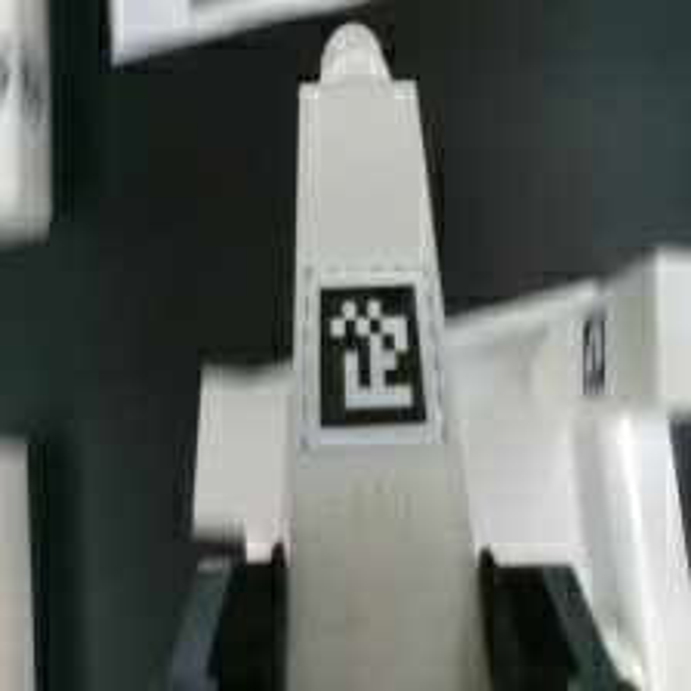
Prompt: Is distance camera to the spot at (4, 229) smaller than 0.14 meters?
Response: No.

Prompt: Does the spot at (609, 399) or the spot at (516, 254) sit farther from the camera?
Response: The spot at (516, 254) is the farther one.

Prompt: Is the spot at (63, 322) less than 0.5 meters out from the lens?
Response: Yes.

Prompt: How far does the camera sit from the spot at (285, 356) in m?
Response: Its depth is about 0.304 meters.

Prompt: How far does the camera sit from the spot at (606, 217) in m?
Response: Estimated at 0.305 meters.

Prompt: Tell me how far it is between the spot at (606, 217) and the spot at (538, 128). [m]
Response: 0.052 meters

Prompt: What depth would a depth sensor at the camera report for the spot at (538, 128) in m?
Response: Around 0.310 meters.

